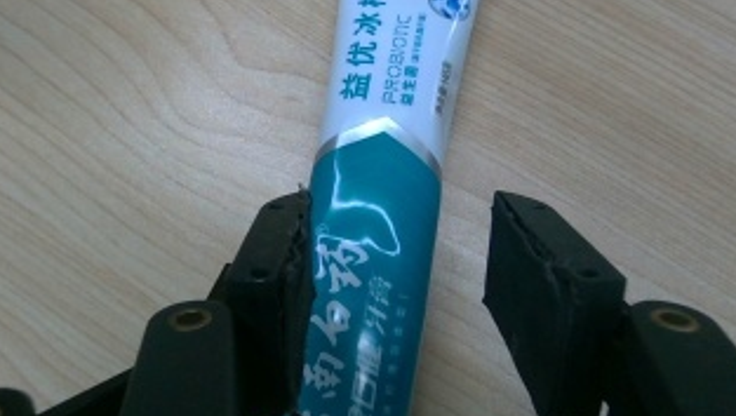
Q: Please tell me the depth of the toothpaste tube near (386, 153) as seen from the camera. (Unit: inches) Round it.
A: 5 inches
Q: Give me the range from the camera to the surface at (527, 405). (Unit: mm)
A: 134 millimeters
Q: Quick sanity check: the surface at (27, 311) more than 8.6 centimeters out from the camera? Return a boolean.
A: True
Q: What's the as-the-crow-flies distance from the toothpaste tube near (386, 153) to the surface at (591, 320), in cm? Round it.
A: 7 centimeters
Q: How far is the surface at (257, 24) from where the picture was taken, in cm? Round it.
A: 16 centimeters
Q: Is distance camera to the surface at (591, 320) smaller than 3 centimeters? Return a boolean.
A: False
